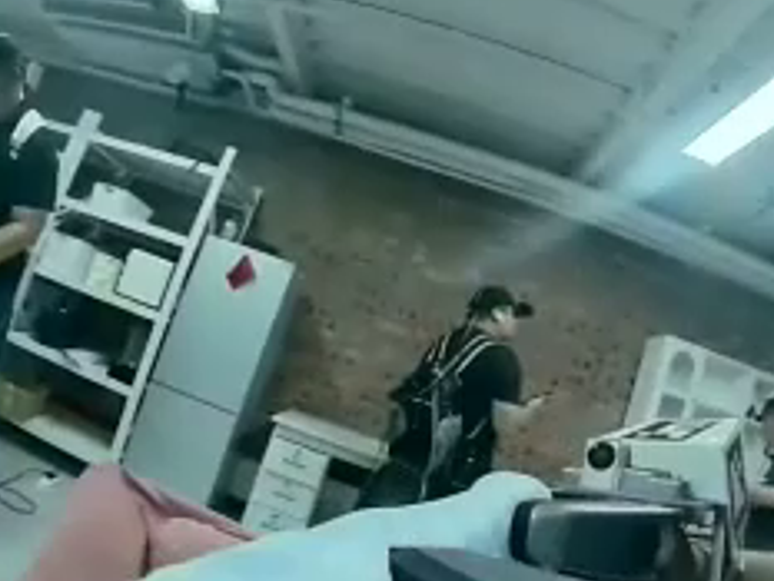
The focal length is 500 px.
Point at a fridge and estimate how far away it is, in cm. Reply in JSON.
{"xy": [220, 350], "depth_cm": 253.2}
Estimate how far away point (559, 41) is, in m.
2.18
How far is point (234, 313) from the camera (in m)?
2.56
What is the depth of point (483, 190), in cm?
325.4
